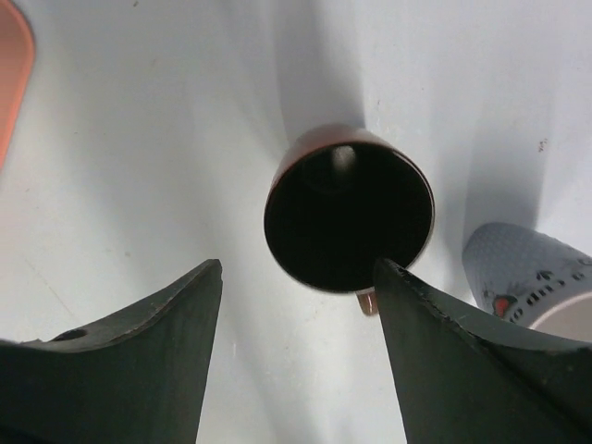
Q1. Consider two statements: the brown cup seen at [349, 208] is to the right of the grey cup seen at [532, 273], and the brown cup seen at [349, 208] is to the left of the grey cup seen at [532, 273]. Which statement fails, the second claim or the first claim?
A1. the first claim

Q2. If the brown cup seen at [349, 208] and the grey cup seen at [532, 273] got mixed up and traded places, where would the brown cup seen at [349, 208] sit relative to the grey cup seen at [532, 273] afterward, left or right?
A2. right

